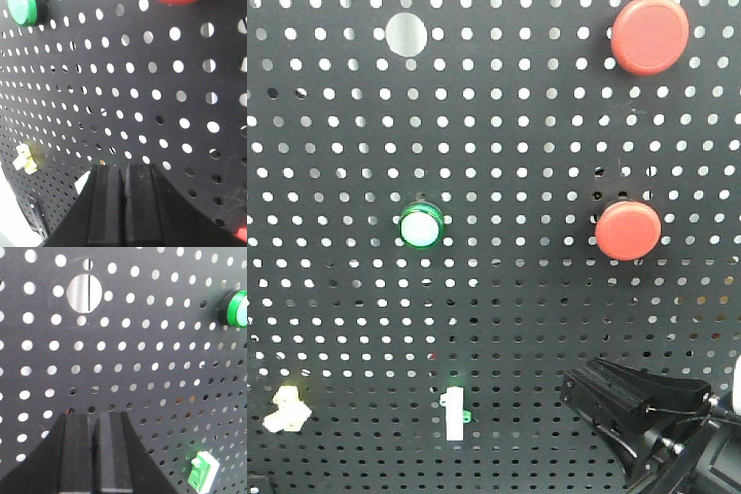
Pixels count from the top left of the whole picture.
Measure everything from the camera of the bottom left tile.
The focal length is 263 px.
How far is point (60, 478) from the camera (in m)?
0.071
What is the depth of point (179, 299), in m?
0.191
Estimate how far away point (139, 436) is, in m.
0.216
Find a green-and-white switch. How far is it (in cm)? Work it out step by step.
Pixel: (203, 472)
Endpoints: (195, 489), (209, 453)
Apparent size = √((209 − 195)² + (489 − 453)²) = 39 px
Actual size ≈ 3.9 cm
Distance from the camera = focal length × actual size ÷ apparent size = 263 × 3.9 ÷ 39 = 26.3 cm
